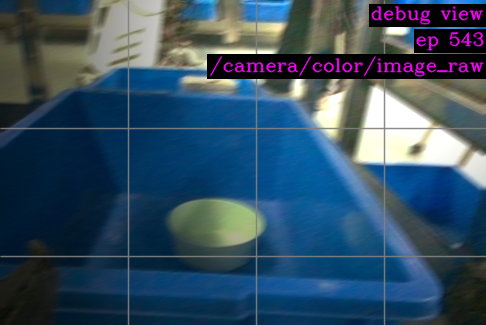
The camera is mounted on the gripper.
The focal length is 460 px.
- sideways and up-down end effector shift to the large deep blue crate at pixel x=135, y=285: 0.053 m left and 0.112 m down.
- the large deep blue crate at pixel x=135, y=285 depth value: 0.251 m.
